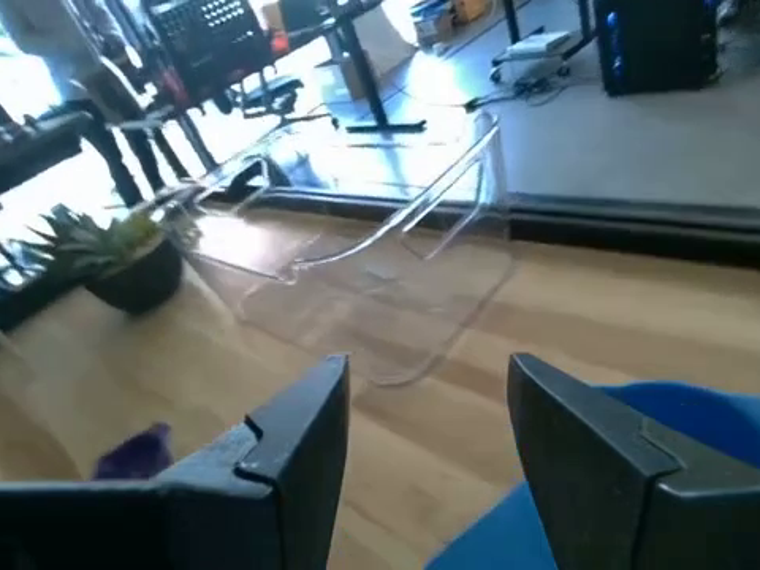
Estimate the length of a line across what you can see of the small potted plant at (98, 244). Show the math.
Actual size ≈ 14.3 cm
Endpoints: (45, 217), (177, 285)
Apparent size = sqrt((177 - 45)^2 + (285 - 217)^2) = 148 px
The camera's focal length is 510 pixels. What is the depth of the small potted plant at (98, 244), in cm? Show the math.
Depth = focal length * actual size / apparent size = 510 * 14.3 / 148 = 49.3 cm
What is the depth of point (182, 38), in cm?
218.9
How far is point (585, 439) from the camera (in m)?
0.074
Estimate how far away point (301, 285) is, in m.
0.464
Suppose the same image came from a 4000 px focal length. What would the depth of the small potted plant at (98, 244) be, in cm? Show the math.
Depth = focal length * actual size / apparent size = 4000 * 14.3 / 148 = 386.5 cm
